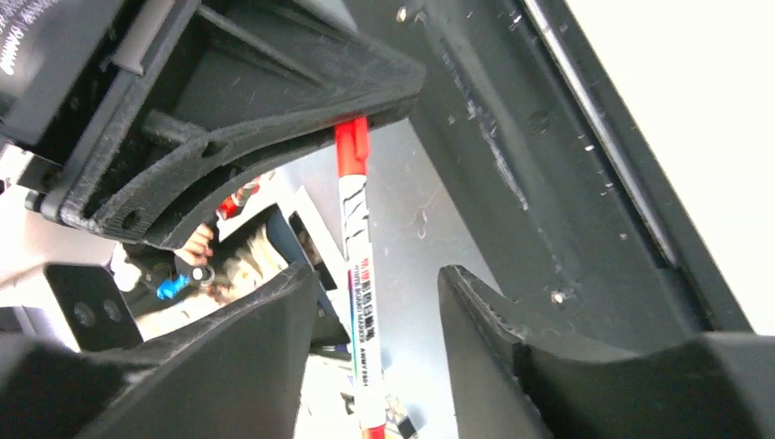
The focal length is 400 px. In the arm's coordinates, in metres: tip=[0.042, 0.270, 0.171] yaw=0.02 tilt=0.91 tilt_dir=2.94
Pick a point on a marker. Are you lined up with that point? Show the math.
Marker: at (351, 132)
Spot straight below the gripper: (376, 267)
Offset right in the picture ≈ -0.034 m
Offset up in the picture ≈ 0.038 m
Picture right, in the arm's axes = (cos(yaw), sin(yaw)) = (cos(0.02), sin(0.02)) = (1.000, 0.020)
Picture up, in the arm's axes = (-sin(yaw), cos(yaw)) = (-0.020, 1.000)
Move = offset right · picture right + offset up · picture up = -0.034 · (1.000, 0.020) + 0.038 · (-0.020, 1.000) = (-0.035, 0.037) m
Target = tip + move = (0.042, 0.270) + (-0.035, 0.037) = (0.007, 0.307) m
Length of the move = √((-0.035)² + 0.037²) = 0.051 m
Lined up (within 0.02 m)? 0.051 ≥ 0.02, so no
